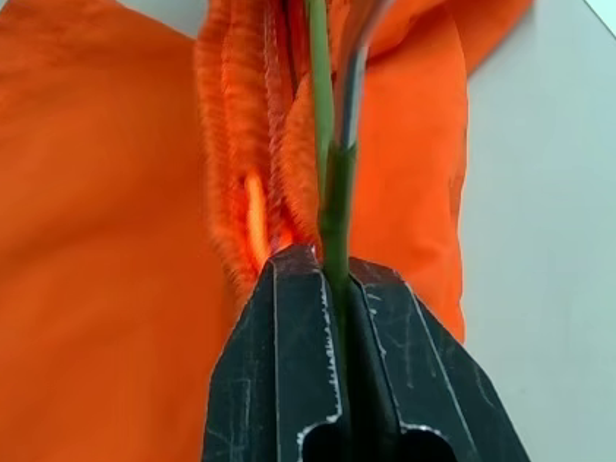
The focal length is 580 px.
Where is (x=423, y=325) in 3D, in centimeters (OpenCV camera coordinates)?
(1.4, 1.1, 6.9)

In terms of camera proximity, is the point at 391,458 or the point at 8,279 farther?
the point at 8,279

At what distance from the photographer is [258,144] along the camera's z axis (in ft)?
0.429

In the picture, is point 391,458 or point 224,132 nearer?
point 391,458

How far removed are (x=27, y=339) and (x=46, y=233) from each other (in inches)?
1.73

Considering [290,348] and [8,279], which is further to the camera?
[8,279]

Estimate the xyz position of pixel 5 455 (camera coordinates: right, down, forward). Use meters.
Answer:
(-0.103, 0.077, 0.191)

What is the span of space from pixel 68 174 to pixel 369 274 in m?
0.196

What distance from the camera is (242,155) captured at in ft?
0.431

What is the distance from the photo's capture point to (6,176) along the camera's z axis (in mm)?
233

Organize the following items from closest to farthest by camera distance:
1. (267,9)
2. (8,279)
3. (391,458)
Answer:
(391,458) → (267,9) → (8,279)

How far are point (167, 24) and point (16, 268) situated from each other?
0.473 feet

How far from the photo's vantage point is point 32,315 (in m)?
0.210

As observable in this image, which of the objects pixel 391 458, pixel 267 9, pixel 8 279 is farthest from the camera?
pixel 8 279

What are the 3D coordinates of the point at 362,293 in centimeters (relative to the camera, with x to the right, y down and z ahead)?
(0.7, 0.8, 7.3)

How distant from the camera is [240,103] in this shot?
13.5 cm

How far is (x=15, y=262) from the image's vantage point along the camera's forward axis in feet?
0.715

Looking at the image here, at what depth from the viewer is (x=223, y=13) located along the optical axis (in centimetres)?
14.2

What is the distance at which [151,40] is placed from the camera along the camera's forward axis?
258 mm

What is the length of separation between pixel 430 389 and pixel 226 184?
3.26 inches

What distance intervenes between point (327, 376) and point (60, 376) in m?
0.171

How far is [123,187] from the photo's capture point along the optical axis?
0.775 feet

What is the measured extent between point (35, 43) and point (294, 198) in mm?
193
